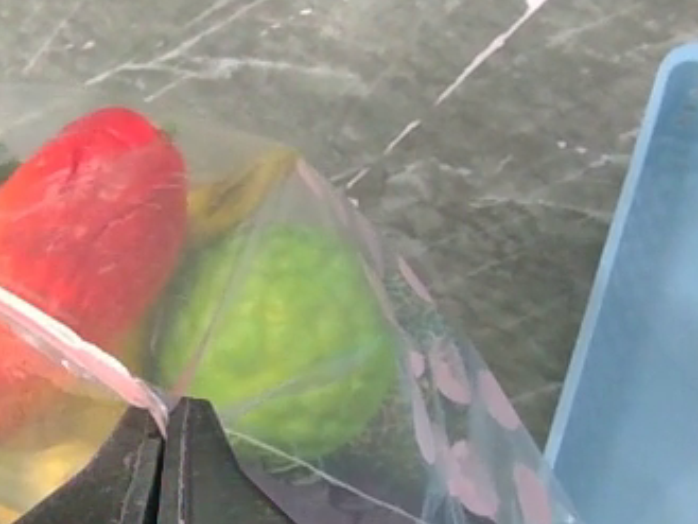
> What's the straight distance from the spot at pixel column 631, row 423 over to the spot at pixel column 245, row 96?
1: 129.2 cm
2: 29.0 cm
3: 13.7 cm
4: 61.2 cm
2
> Where along the depth axis is the spot at pixel column 631, row 423, counting from the camera?
1: 35.5 cm
2: 71.9 cm
3: 50.5 cm
4: 102.4 cm
3
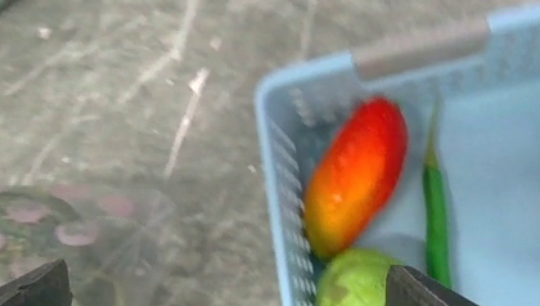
> What's the straight distance from the spot at pixel column 485, row 26 over to the spot at pixel column 66, row 73?
1: 36.2 cm
2: 54.6 cm
3: 23.9 cm
4: 82.6 cm
1
> Where along the depth axis is the spot at pixel column 208, row 153, counting from the camera?
1: 45.4 cm
2: 71.8 cm
3: 28.7 cm
4: 113.5 cm
1
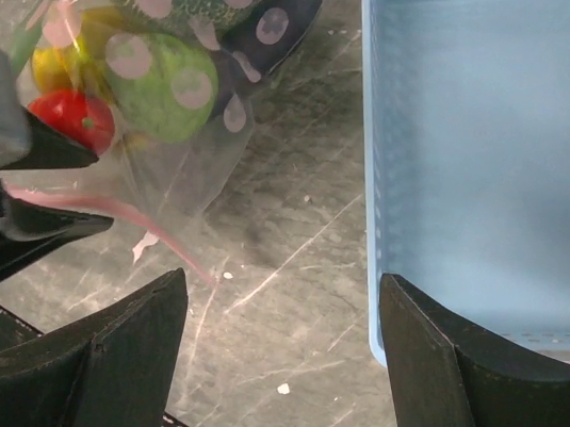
> What's the straight distance from the spot at pixel column 185, row 363 over to the spot at pixel column 376, row 44?
1: 55.3 cm
2: 30.8 cm
2
> Where along the depth axis is the spot at pixel column 85, row 419, counting from the camera?
1: 17.4 cm
2: 3.7 cm
3: 37.5 cm
4: 8.0 cm
4
